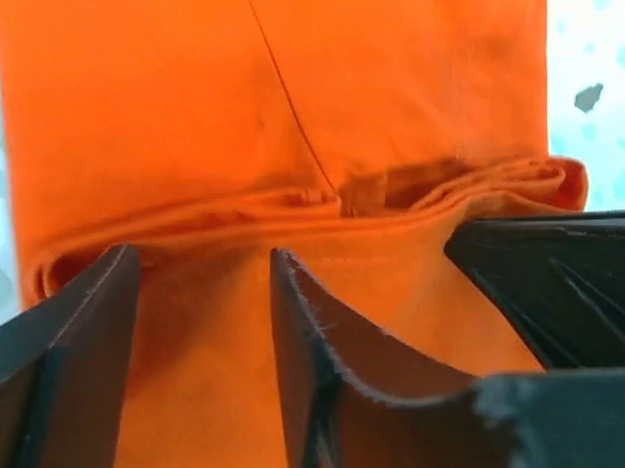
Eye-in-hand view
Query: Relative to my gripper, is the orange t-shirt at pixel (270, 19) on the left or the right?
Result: right
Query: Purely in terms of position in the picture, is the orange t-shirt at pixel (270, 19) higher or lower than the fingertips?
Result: higher
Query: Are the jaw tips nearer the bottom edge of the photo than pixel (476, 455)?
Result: no
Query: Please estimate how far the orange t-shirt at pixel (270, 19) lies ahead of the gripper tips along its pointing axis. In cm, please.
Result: 7.4 centimetres
